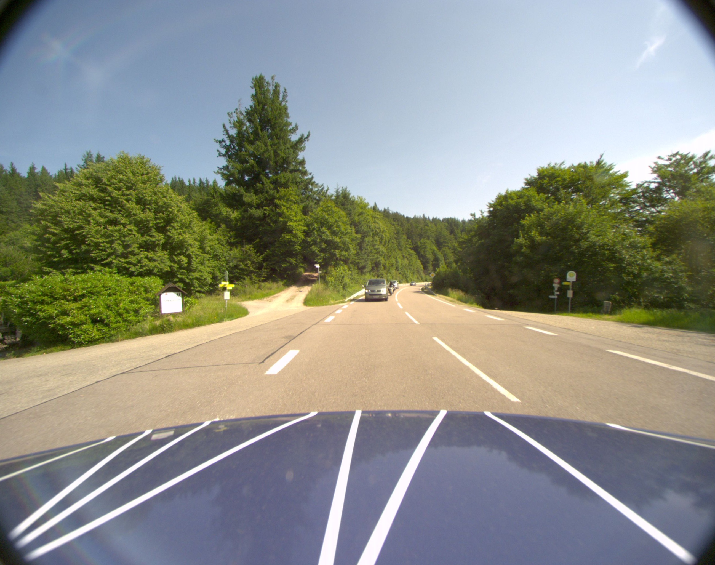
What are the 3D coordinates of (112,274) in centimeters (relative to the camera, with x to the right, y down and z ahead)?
(-1467, -63, 1494)

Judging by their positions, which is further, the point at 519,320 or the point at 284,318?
the point at 284,318

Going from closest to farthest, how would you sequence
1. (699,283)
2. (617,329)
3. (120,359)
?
(120,359), (617,329), (699,283)

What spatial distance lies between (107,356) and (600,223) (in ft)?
96.7

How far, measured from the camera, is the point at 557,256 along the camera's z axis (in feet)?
68.1

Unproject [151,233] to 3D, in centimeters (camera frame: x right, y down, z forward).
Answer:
(-1429, -356, 1728)

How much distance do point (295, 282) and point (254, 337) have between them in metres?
24.9

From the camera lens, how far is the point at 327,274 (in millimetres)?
33418

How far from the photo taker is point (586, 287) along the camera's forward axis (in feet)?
59.8

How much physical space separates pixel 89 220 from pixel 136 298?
6301 millimetres

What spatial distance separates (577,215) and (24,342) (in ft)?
123

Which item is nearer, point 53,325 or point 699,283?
point 53,325

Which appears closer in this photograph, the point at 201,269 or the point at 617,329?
the point at 617,329

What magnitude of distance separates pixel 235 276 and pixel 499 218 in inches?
1458

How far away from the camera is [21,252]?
160 ft

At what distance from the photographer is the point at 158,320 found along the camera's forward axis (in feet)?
46.3

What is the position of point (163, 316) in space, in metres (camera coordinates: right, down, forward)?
(-11.10, 1.76, 14.27)

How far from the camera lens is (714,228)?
60.7ft

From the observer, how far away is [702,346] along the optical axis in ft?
24.4

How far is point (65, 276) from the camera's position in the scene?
1511 cm

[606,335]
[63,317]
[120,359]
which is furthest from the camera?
[63,317]

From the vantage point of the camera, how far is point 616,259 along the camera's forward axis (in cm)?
1683

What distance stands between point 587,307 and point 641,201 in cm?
2041
